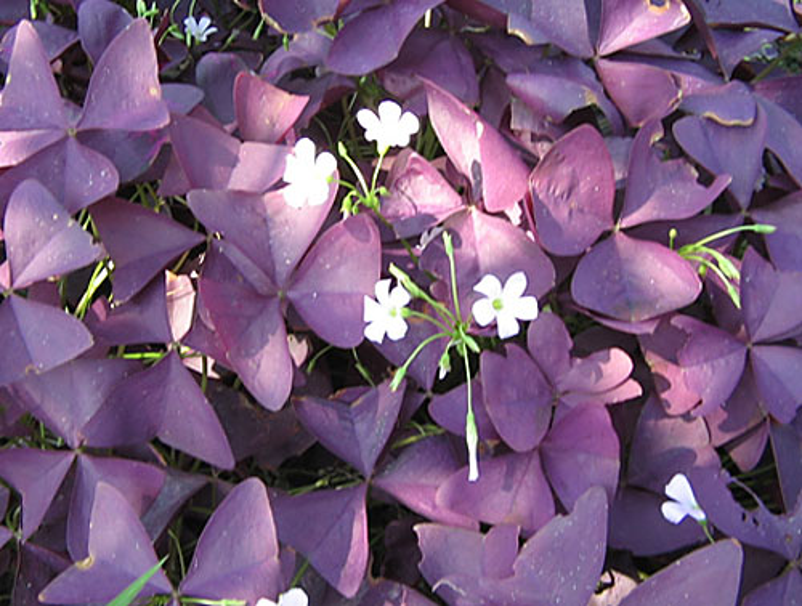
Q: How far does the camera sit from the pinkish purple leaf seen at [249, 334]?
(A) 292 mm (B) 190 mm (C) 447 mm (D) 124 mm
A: C
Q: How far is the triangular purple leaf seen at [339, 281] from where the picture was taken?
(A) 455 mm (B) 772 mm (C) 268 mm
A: A
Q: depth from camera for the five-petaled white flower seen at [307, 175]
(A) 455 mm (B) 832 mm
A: A
